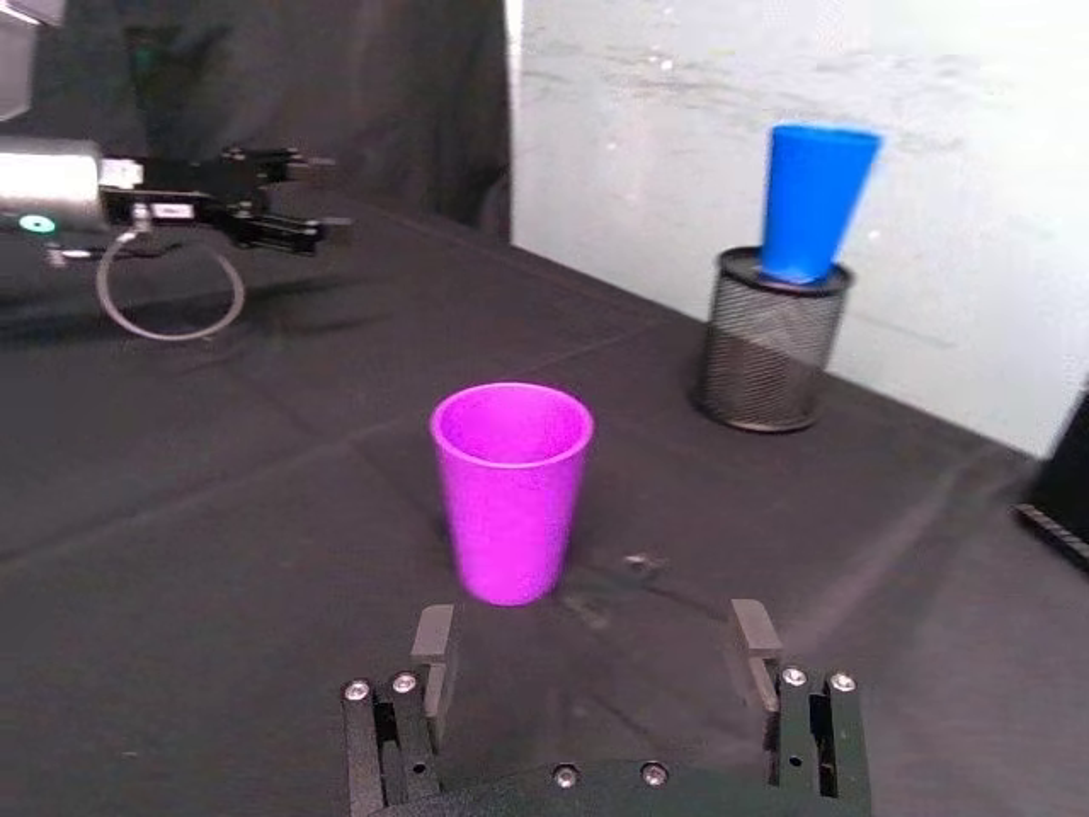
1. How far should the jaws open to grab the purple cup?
About 5.3 cm, judging by the image.
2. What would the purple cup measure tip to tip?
9.7 cm end to end.
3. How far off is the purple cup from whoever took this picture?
Roughly 31.1 cm.
